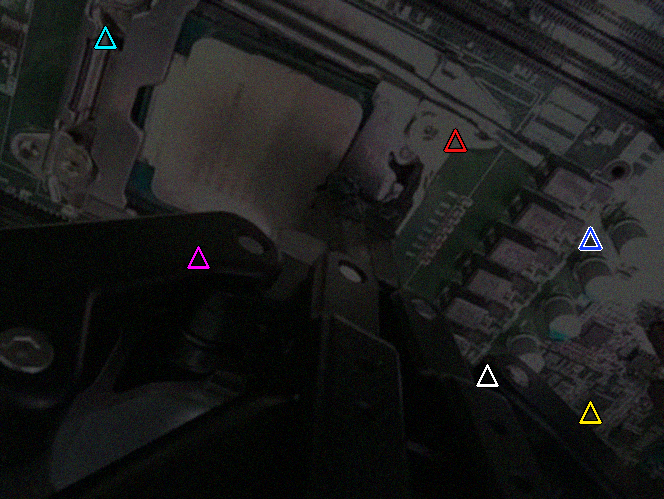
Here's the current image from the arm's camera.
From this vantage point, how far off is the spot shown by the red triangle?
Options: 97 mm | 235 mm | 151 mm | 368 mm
151 mm
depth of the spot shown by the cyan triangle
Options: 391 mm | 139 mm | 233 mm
139 mm
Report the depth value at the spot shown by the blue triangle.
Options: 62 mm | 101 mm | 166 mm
166 mm
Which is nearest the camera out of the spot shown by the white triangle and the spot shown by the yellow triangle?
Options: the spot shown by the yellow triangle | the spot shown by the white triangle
the spot shown by the white triangle
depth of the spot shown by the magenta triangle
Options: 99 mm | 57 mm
99 mm
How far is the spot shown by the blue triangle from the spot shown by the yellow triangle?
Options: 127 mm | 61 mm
61 mm
